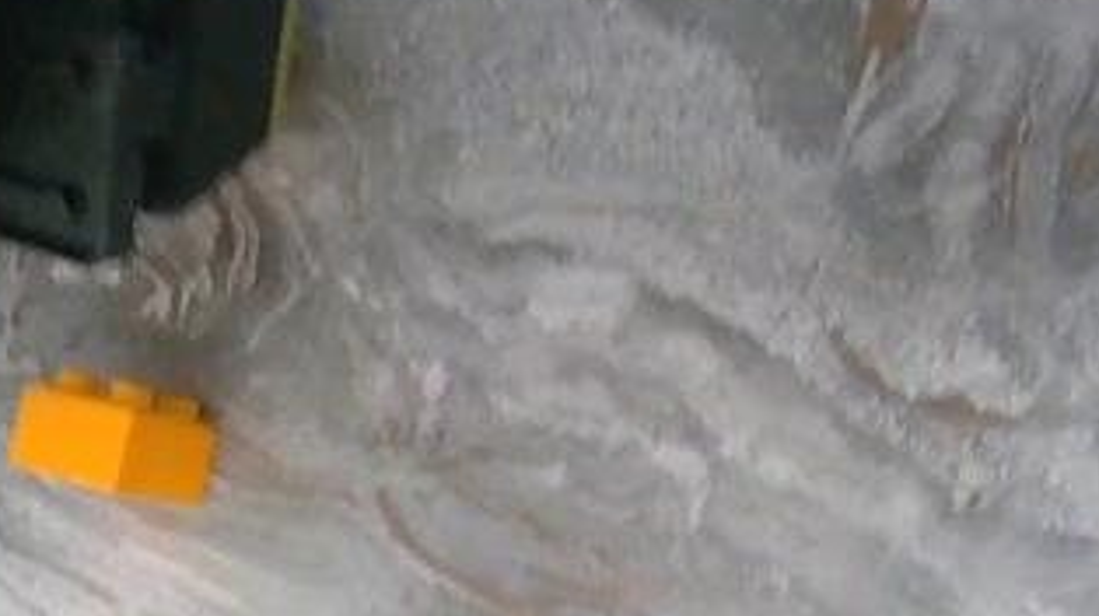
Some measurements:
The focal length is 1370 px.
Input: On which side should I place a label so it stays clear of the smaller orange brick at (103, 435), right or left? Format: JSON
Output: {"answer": "right"}
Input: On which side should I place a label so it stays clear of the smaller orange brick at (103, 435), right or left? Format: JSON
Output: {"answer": "right"}
